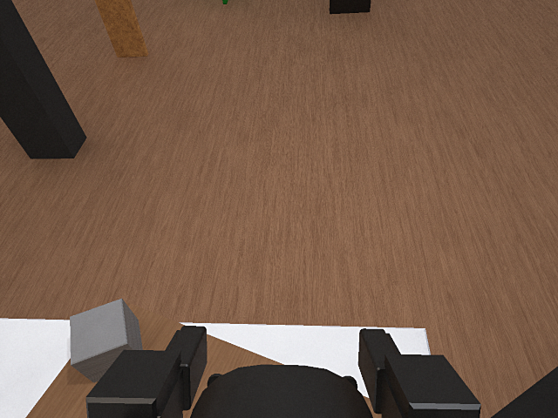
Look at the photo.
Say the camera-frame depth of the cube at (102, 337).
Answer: 0.31 metres
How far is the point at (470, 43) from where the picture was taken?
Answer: 2.38 metres
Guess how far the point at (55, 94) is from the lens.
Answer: 1.75 metres
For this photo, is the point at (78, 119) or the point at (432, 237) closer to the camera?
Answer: The point at (432, 237)
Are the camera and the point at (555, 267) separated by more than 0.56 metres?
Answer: Yes
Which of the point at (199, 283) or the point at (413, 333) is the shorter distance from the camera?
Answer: The point at (413, 333)
